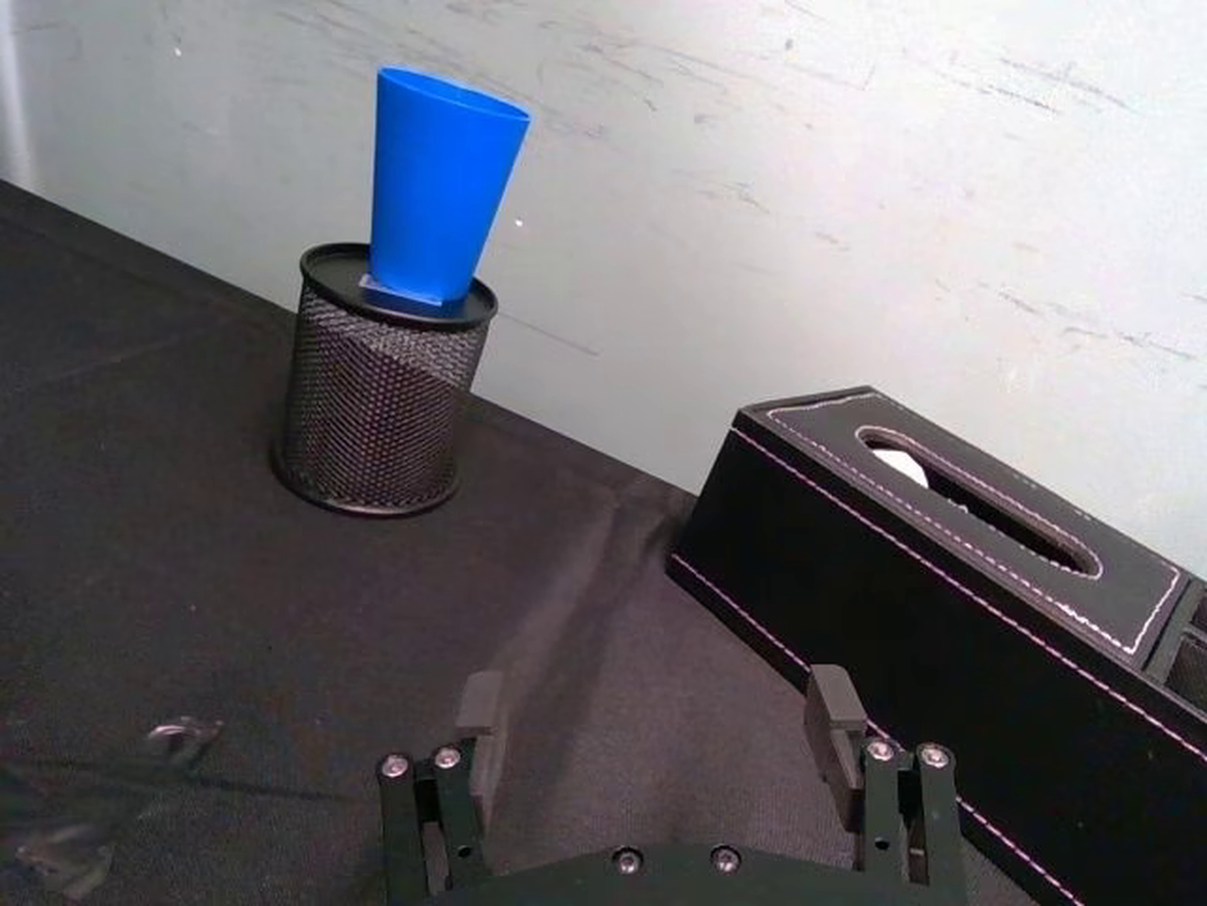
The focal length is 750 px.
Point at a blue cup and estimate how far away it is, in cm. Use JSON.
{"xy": [449, 140], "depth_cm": 28.1}
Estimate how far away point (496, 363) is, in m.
0.752
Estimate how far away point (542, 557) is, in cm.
34.7
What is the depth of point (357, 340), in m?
0.293
